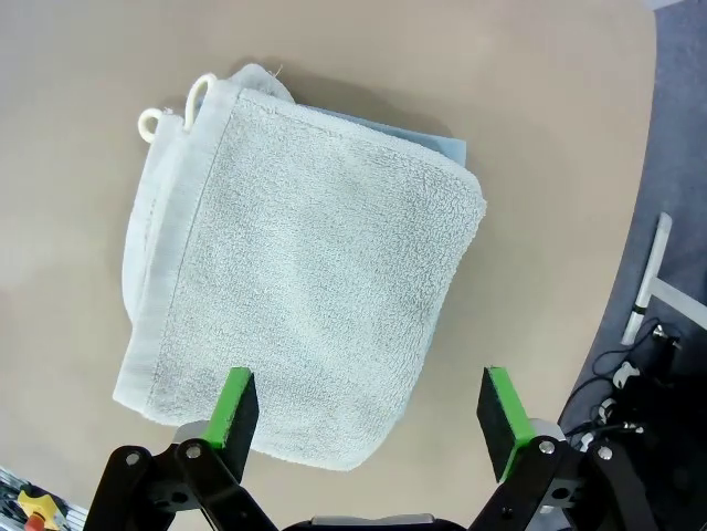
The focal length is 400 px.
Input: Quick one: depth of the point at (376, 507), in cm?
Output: 31.9 centimeters
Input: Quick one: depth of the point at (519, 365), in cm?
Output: 27.9 centimeters
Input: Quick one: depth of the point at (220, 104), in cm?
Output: 18.7 centimeters
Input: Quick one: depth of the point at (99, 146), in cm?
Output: 23.0 centimeters
